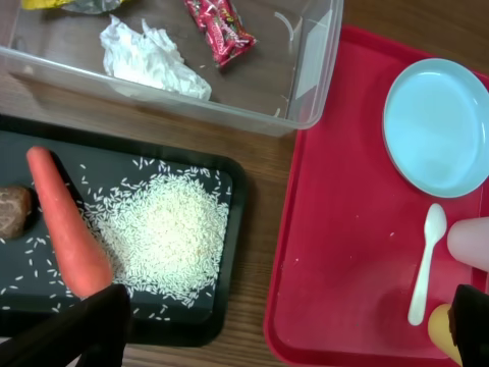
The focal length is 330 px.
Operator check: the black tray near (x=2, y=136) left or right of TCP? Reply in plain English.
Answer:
In this image, the black tray near (x=2, y=136) sits on the gripper's left.
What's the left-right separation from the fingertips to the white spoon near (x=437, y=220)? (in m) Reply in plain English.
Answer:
To line the gripper up with the white spoon near (x=437, y=220), it needs to move 0.190 m to the right.
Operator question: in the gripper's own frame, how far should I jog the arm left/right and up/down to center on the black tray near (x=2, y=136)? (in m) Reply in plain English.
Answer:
To center the black tray near (x=2, y=136) on the tool axis, the gripper moves 0.278 m to the left and 0.023 m down.
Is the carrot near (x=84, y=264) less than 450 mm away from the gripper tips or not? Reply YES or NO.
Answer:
YES
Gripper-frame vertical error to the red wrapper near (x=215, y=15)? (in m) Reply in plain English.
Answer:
For the arm to point straight at the red wrapper near (x=215, y=15), its up/down shift in the tool frame is 0.079 m up.
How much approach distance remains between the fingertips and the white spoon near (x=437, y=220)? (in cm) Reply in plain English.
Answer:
The forward offset of the white spoon near (x=437, y=220) from the gripper's fingertips along the gripper's pointing direction is 30.1 cm.
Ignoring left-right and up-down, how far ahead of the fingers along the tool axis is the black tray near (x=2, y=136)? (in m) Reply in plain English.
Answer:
The along-axis distance from the fingertips to the black tray near (x=2, y=136) works out to 0.229 m.
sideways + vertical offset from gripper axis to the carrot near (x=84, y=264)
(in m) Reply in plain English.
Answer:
To center the carrot near (x=84, y=264) on the tool axis, the gripper moves 0.187 m to the left and 0.121 m down.
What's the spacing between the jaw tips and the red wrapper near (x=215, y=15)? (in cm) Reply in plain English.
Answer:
Measured from the fingertips, the red wrapper near (x=215, y=15) is 34.2 cm away.
